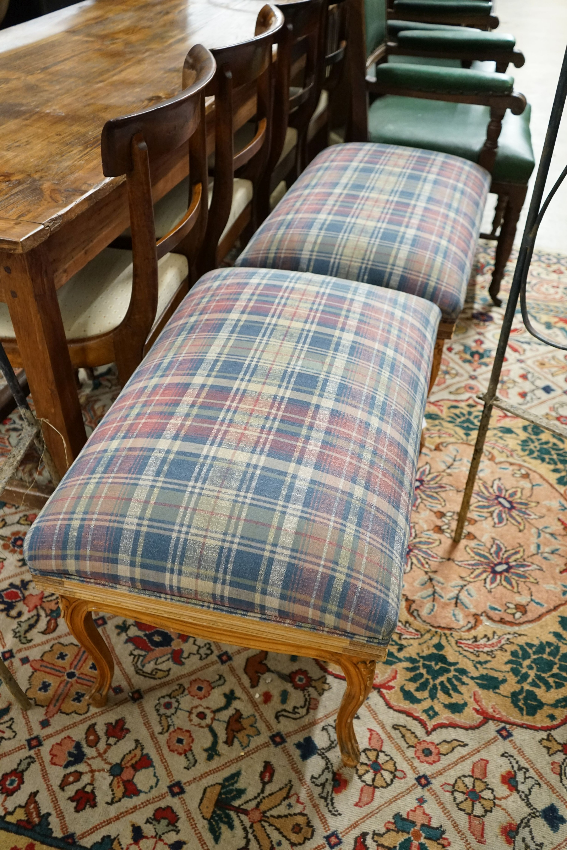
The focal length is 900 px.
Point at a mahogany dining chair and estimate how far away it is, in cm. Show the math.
Position in the image: (231, 144)
Opposite edges: (203, 272), (267, 4)
Size in the image = sqrt((267 - 203)^2 + (272 - 4)^2) = 276 px
Real size: about 52.2 cm
Depth = focal length * real size / size in the image = 900 * 52.2 / 276 = 170.2 cm
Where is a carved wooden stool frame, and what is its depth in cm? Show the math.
Position in the image: (219, 632)
Opposite edges: (36, 583), (372, 680)
Size in the image = sqrt((372 - 36)^2 + (680 - 583)^2) = 350 px
Real size: about 45.7 cm
Depth = focal length * real size / size in the image = 900 * 45.7 / 350 = 117.5 cm
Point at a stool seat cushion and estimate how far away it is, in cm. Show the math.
Position in the image: (257, 456)
Opposite edges: (100, 585), (437, 309)
Size in the image = sqrt((437 - 100)^2 + (585 - 309)^2) = 436 px
Real size: about 56.7 cm
Depth = focal length * real size / size in the image = 900 * 56.7 / 436 = 117.0 cm
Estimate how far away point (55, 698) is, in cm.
139.0
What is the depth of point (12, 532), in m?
1.622
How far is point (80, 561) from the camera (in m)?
1.147
